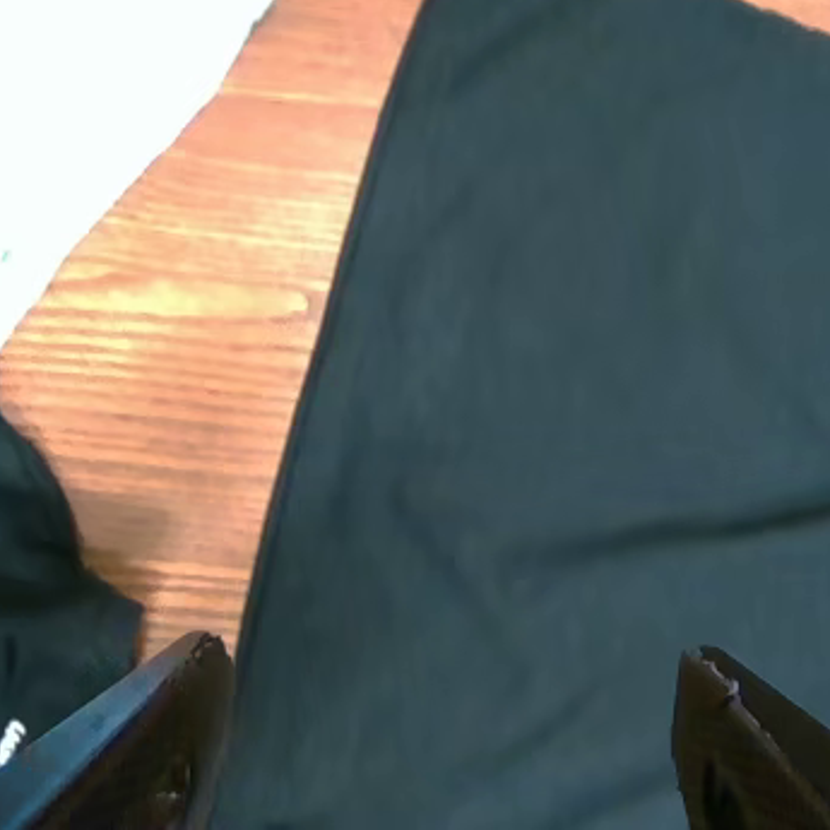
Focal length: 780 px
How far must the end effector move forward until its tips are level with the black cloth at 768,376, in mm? 264 mm
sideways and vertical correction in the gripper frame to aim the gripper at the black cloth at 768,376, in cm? 14.6 cm to the right, 8.0 cm down
